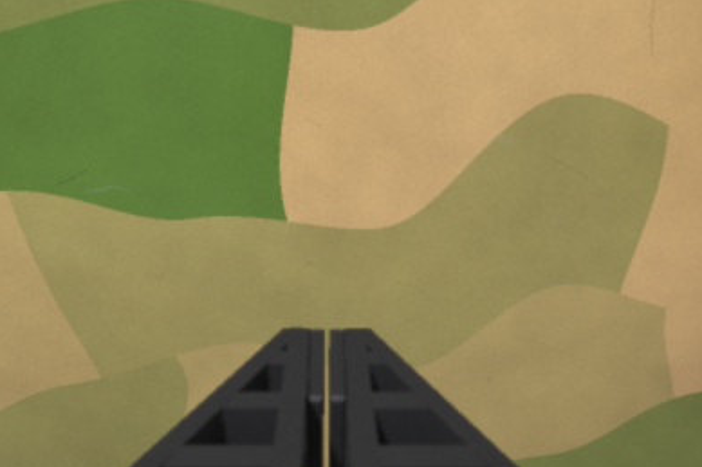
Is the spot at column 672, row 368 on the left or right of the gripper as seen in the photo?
Right.

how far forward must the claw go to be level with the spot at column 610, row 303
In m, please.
0.069m.

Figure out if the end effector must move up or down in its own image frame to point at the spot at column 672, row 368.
Down.

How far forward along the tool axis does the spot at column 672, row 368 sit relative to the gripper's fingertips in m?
0.069m.

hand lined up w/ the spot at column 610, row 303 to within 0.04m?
No.

